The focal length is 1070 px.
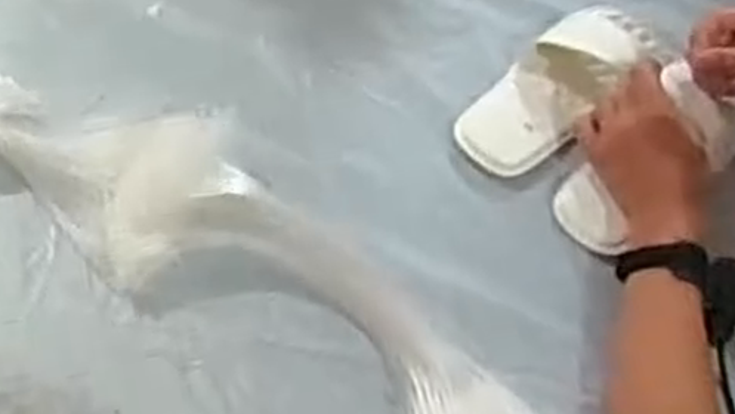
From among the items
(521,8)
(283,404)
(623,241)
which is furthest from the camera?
(521,8)

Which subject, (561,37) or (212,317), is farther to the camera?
(561,37)

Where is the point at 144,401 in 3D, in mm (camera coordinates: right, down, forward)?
(-166, 145, 785)

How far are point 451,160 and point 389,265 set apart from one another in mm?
113

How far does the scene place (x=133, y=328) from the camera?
812 mm

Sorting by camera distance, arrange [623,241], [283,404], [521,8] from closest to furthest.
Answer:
[283,404] → [623,241] → [521,8]

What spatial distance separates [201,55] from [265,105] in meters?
0.079

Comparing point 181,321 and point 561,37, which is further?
point 561,37

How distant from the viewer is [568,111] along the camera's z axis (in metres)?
0.961

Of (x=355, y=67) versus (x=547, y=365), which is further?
(x=355, y=67)

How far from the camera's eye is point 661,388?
0.803 m

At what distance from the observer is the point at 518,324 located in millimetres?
865

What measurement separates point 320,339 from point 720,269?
313 mm

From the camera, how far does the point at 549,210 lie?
91.2 centimetres

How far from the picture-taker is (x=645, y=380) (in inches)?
32.01

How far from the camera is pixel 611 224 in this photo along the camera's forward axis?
0.894 metres

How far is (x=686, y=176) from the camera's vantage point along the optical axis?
881mm

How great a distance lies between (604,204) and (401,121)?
183mm

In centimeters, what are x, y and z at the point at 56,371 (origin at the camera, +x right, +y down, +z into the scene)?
(-23.2, 12.4, 78.7)

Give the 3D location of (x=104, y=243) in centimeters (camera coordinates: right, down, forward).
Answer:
(-20.8, 2.9, 83.5)

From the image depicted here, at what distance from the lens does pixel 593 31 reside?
0.962 metres

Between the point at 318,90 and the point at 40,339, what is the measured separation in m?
0.326

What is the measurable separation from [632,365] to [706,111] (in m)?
0.243
